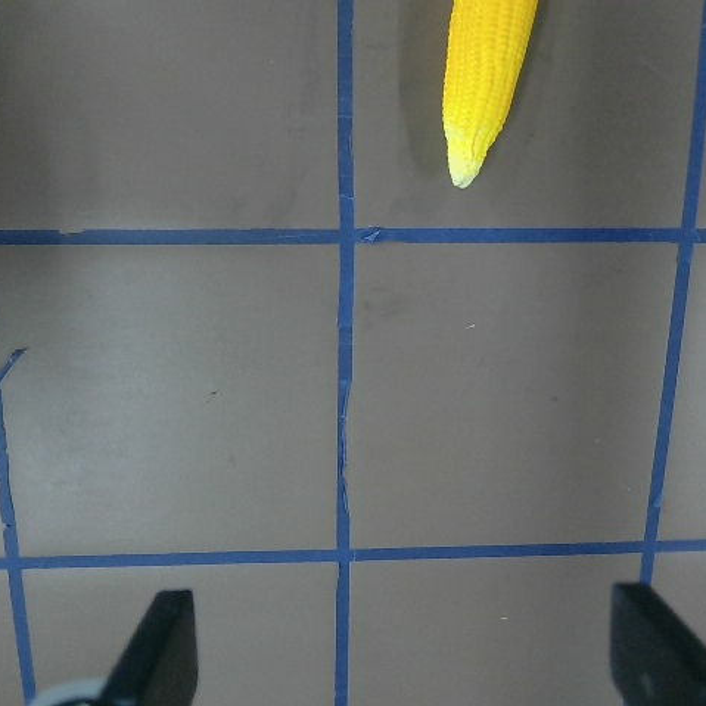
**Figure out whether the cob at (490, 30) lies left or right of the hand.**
That's right.

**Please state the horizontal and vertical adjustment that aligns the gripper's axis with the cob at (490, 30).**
Move 71 mm right and 219 mm up.

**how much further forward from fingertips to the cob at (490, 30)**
Estimated 268 mm.

